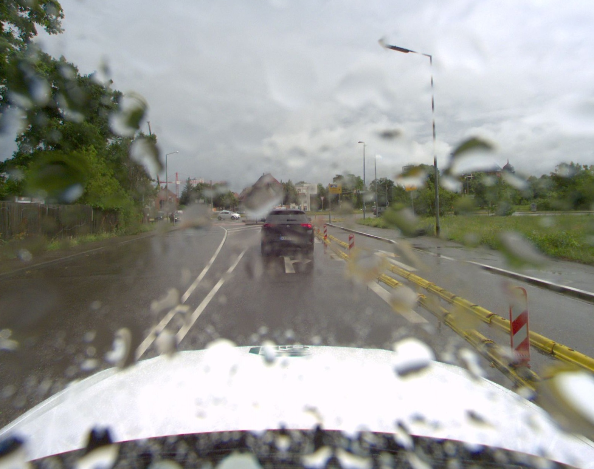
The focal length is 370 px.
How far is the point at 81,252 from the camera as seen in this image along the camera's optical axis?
1433 cm

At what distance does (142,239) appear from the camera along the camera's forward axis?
2200 cm

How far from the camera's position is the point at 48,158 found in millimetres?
26129

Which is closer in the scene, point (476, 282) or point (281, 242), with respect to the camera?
point (476, 282)

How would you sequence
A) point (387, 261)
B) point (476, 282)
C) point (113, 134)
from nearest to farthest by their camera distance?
1. point (476, 282)
2. point (387, 261)
3. point (113, 134)

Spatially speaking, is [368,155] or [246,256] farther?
[368,155]

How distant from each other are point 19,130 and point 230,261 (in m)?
33.9

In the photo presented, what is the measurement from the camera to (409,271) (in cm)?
824

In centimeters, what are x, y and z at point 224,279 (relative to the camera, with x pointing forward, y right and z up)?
(799, -161, -95)

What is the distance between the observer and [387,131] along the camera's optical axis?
60.9 ft

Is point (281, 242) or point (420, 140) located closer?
point (281, 242)

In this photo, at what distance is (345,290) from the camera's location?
1072 cm

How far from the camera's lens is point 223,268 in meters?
9.33

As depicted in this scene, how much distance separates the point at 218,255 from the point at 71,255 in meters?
6.00

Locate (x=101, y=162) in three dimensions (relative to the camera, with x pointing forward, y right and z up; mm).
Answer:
(25617, -14417, 5212)

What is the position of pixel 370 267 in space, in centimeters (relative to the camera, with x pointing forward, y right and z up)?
(872, 166, -74)

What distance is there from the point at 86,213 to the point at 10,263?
9.54 meters

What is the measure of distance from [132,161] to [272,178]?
15364mm

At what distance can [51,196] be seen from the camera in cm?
2608

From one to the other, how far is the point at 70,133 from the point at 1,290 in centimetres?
1973

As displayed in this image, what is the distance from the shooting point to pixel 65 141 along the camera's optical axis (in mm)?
28784

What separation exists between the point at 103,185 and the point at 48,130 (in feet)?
21.3

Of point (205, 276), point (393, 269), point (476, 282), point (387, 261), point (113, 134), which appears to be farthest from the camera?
point (113, 134)
